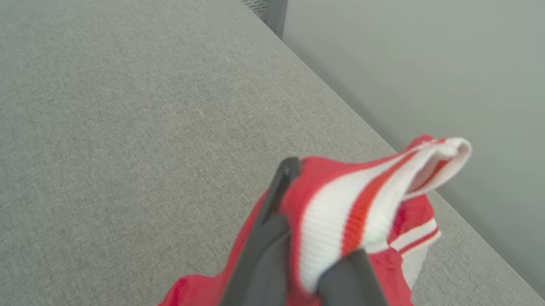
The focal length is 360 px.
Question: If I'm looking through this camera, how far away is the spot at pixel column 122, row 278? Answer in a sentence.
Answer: The z-distance from the camera to the spot at pixel column 122, row 278 is 25.6 centimetres.

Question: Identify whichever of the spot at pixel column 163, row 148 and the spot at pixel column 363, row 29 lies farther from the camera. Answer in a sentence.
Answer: Of the spot at pixel column 163, row 148 and the spot at pixel column 363, row 29, the one farther from the camera is the spot at pixel column 363, row 29.

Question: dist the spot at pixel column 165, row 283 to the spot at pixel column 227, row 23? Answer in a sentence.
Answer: From the spot at pixel column 165, row 283 to the spot at pixel column 227, row 23 it is 32.3 centimetres.

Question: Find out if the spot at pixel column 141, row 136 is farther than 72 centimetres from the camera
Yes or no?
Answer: no

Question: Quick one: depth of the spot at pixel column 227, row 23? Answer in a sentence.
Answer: Measured from the camera, the spot at pixel column 227, row 23 is 45.6 centimetres away.

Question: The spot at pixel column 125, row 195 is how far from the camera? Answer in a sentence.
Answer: The spot at pixel column 125, row 195 has a depth from the camera of 29.2 centimetres.

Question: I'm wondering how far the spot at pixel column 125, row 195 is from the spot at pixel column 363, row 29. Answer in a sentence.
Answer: Measured in 3D, the distance from the spot at pixel column 363, row 29 to the spot at pixel column 125, row 195 is 47.4 centimetres.

